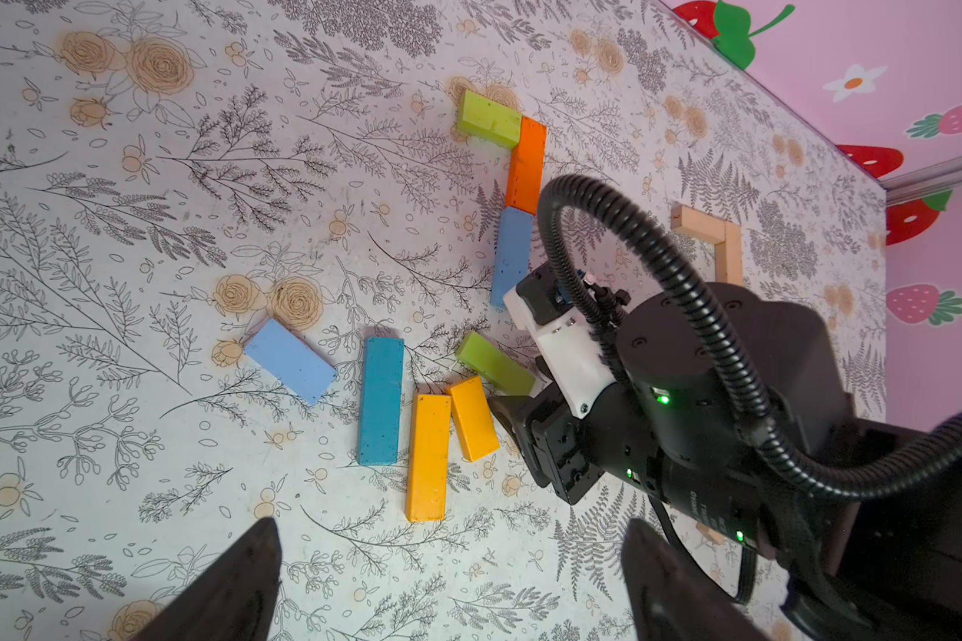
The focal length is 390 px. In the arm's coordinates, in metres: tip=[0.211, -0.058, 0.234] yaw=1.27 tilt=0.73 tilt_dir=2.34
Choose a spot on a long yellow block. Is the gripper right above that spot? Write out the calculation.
Long yellow block: pixel (428, 457)
Going straight down, the gripper lands at: (338, 425)
Gap right in the image ≈ 0.067 m
Gap up in the image ≈ -0.024 m
Image right, in the arm's axes = (cos(yaw), sin(yaw)) = (cos(1.27), sin(1.27)) = (0.296, 0.955)
Image up, in the arm's axes = (-sin(yaw), cos(yaw)) = (-0.955, 0.296)
Move = gap right · image right + gap up · image up = 0.067 · (0.296, 0.955) + (-0.024) · (-0.955, 0.296) = (0.043, 0.057) m
Target = tip + move = (0.211, -0.058) + (0.043, 0.057) = (0.254, -0.001) m
Distance to move = √(0.043² + 0.057²) = 0.071 m
Lined up (within 0.02 m)? 0.071 ≥ 0.02, so no
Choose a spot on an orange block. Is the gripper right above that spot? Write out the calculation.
Orange block: pixel (527, 165)
Going straight down, the gripper lands at: (338, 425)
Gap right in the image ≈ 0.161 m
Gap up in the image ≈ 0.219 m
Image right, in the arm's axes = (cos(yaw), sin(yaw)) = (cos(1.27), sin(1.27)) = (0.296, 0.955)
Image up, in the arm's axes = (-sin(yaw), cos(yaw)) = (-0.955, 0.296)
Move = gap right · image right + gap up · image up = 0.161 · (0.296, 0.955) + 0.219 · (-0.955, 0.296) = (-0.161, 0.219) m
Target = tip + move = (0.211, -0.058) + (-0.161, 0.219) = (0.050, 0.161) m
Distance to move = √((-0.161)² + 0.219²) = 0.272 m
Lined up (within 0.02 m)? 0.272 ≥ 0.02, so no
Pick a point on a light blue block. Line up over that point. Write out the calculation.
Light blue block: pixel (511, 254)
Going straight down, the gripper lands at: (338, 425)
Gap right in the image ≈ 0.144 m
Gap up in the image ≈ 0.135 m
Image right, in the arm's axes = (cos(yaw), sin(yaw)) = (cos(1.27), sin(1.27)) = (0.296, 0.955)
Image up, in the arm's axes = (-sin(yaw), cos(yaw)) = (-0.955, 0.296)
Move = gap right · image right + gap up · image up = 0.144 · (0.296, 0.955) + 0.135 · (-0.955, 0.296) = (-0.086, 0.177) m
Target = tip + move = (0.211, -0.058) + (-0.086, 0.177) = (0.125, 0.119) m
Distance to move = √((-0.086)² + 0.177²) = 0.197 m
Lined up already (within 0.02 m)? 0.197 ≥ 0.02, so no
